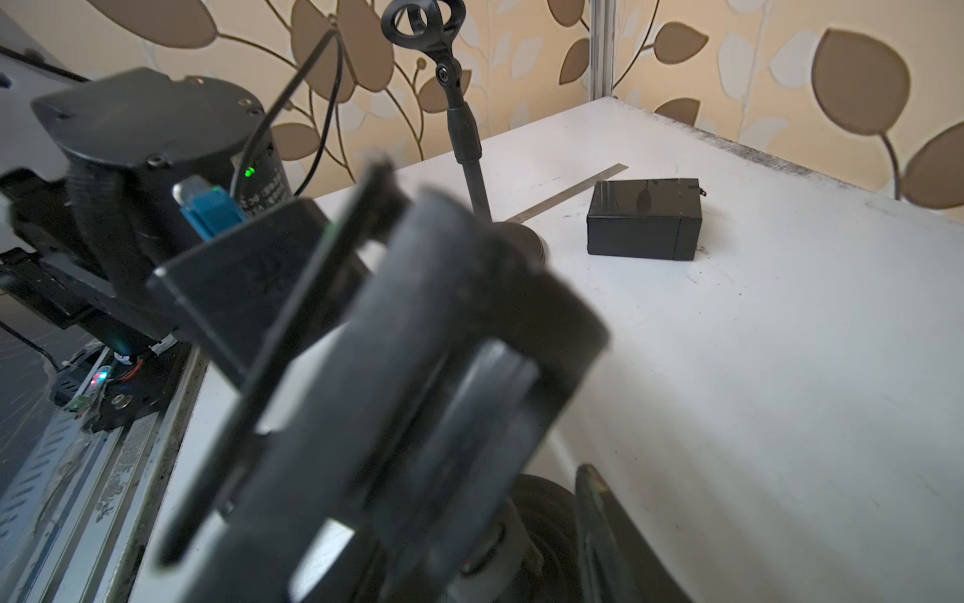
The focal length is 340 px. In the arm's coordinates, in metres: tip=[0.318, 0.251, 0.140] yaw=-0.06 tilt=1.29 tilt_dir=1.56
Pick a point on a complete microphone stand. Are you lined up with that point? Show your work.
Complete microphone stand: pixel (430, 38)
Where the gripper would land, going straight down: (530, 585)
Error right in the picture ≈ -0.036 m
Error up in the picture ≈ 0.262 m
Picture right, in the arm's axes = (cos(yaw), sin(yaw)) = (cos(-0.06), sin(-0.06)) = (0.998, -0.060)
Picture up, in the arm's axes = (-sin(yaw), cos(yaw)) = (0.060, 0.998)
Move = error right * picture right + error up * picture up = -0.036 * (0.998, -0.060) + 0.262 * (0.060, 0.998) = (-0.020, 0.264) m
New position = tip + move = (0.318, 0.251) + (-0.020, 0.264) = (0.298, 0.515) m
Distance to move = sqrt((-0.020)^2 + 0.264^2) = 0.265 m
Lined up (within 0.02 m)? 0.265 >= 0.02, so no
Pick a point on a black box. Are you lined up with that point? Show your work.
Black box: pixel (644, 218)
Where the gripper would land, going straight down: (530, 585)
Error right in the picture ≈ 0.129 m
Error up in the picture ≈ 0.242 m
Picture right, in the arm's axes = (cos(yaw), sin(yaw)) = (cos(-0.06), sin(-0.06)) = (0.998, -0.060)
Picture up, in the arm's axes = (-sin(yaw), cos(yaw)) = (0.060, 0.998)
Move = error right * picture right + error up * picture up = 0.129 * (0.998, -0.060) + 0.242 * (0.060, 0.998) = (0.143, 0.234) m
New position = tip + move = (0.318, 0.251) + (0.143, 0.234) = (0.461, 0.485) m
Distance to move = sqrt(0.143^2 + 0.234^2) = 0.274 m
Lined up (within 0.02 m)? 0.274 >= 0.02, so no
